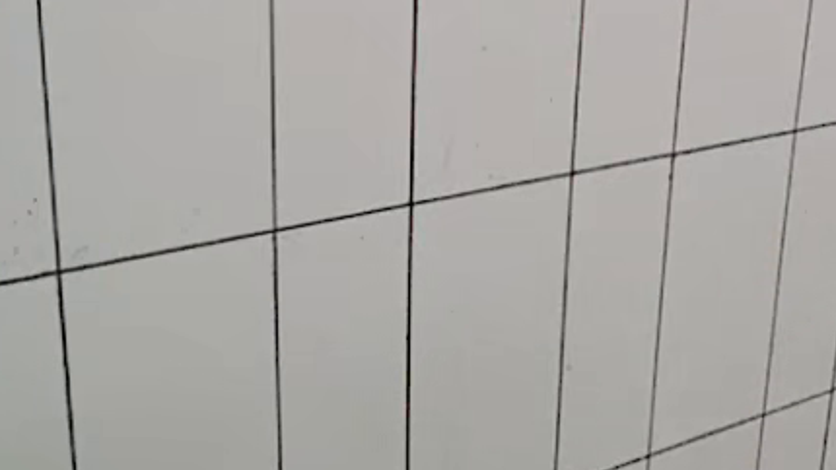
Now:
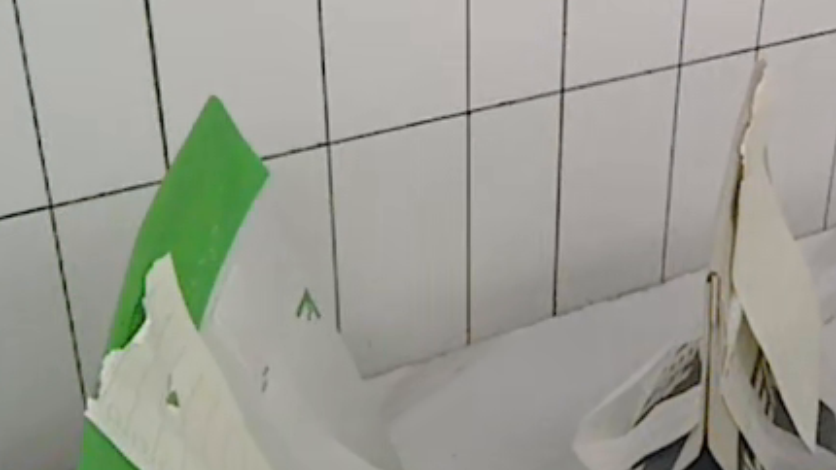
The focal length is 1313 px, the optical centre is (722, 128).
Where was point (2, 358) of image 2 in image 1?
out of view
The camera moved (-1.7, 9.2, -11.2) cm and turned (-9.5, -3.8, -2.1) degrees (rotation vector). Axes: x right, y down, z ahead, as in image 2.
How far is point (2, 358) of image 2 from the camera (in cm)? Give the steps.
Same point in image 1: out of view, so can't triangulate
Depth by eye: about 63.5 cm
